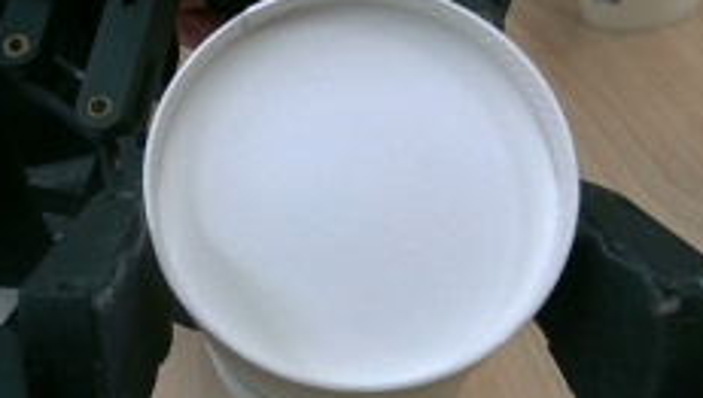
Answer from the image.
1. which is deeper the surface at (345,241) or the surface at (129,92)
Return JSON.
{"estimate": "surface at (129,92)"}
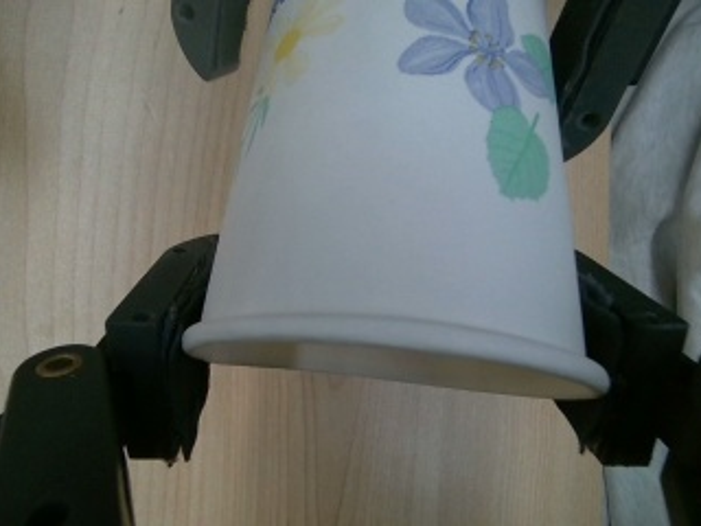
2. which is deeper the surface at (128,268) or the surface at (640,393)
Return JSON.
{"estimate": "surface at (128,268)"}
